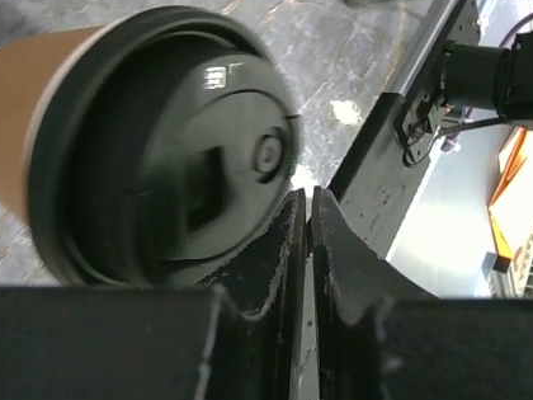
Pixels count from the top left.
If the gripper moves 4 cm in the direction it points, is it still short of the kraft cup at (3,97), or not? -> No.
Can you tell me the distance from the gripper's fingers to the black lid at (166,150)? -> Approximately 4.9 cm.
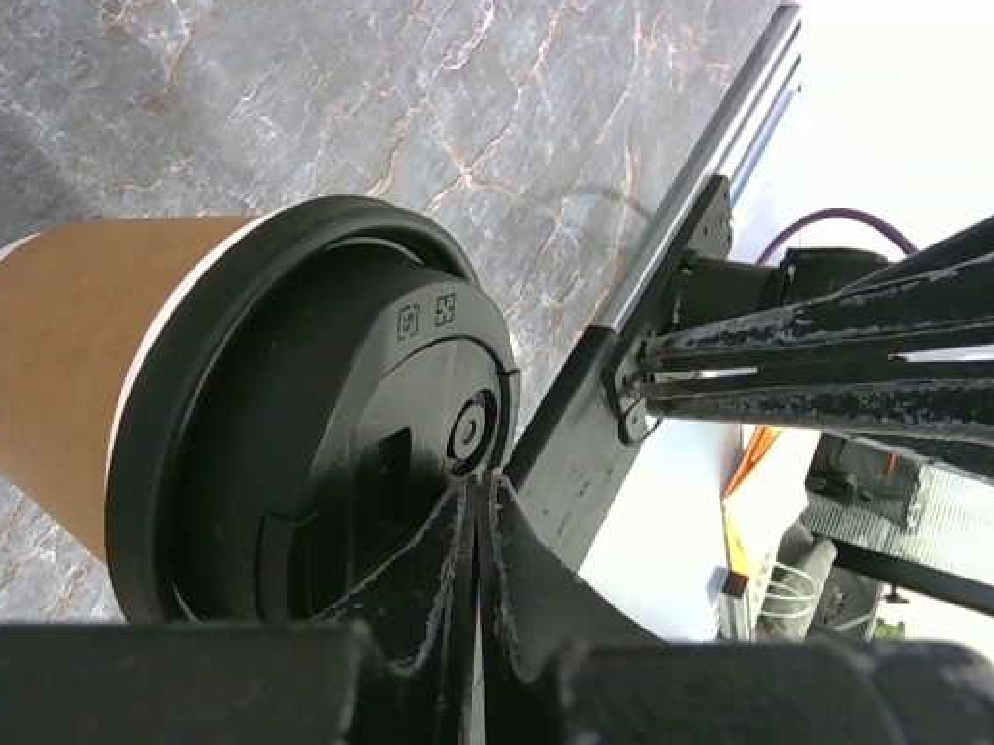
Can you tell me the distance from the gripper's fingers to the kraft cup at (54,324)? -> Approximately 8.1 cm.
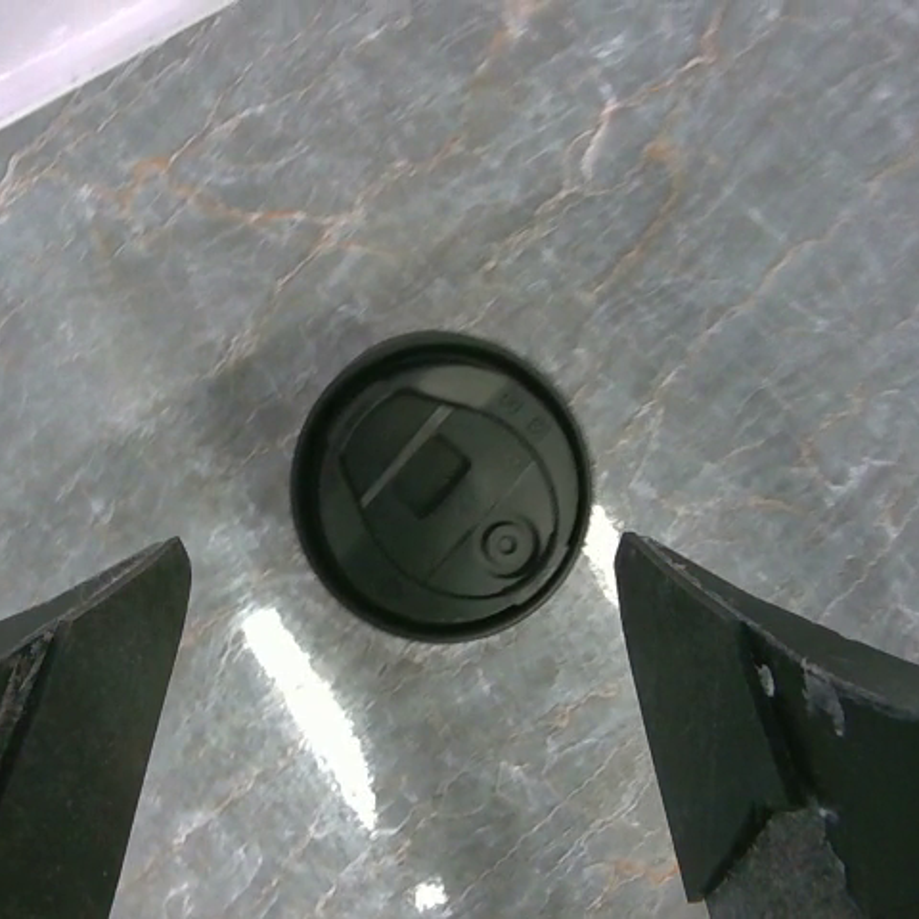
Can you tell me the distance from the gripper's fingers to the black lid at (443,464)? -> Approximately 5.8 cm.
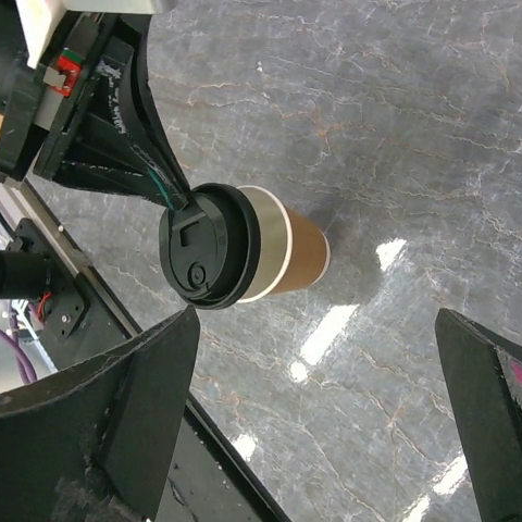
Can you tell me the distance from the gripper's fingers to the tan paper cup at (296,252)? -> Approximately 16.7 cm.
